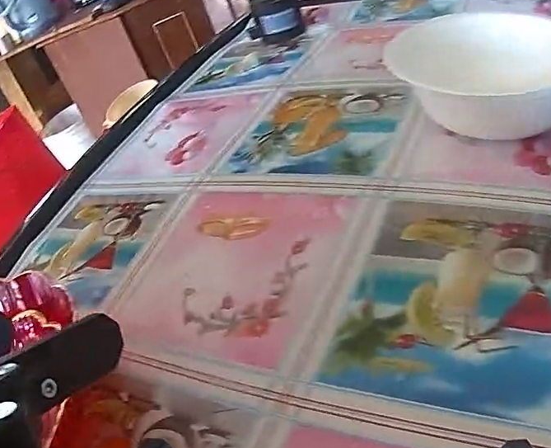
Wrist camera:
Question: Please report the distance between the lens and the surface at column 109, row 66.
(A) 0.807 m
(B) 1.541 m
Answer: (B) 1.541 m

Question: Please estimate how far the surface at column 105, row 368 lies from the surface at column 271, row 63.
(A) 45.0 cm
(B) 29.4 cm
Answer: (A) 45.0 cm

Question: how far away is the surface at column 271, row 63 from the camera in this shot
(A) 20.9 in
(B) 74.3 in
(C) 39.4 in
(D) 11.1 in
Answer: (A) 20.9 in

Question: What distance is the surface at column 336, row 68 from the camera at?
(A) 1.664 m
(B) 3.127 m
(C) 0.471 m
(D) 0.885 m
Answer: (C) 0.471 m

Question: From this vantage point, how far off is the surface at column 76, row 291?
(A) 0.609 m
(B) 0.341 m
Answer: (B) 0.341 m

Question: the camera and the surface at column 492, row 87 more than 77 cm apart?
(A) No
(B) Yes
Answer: (A) No

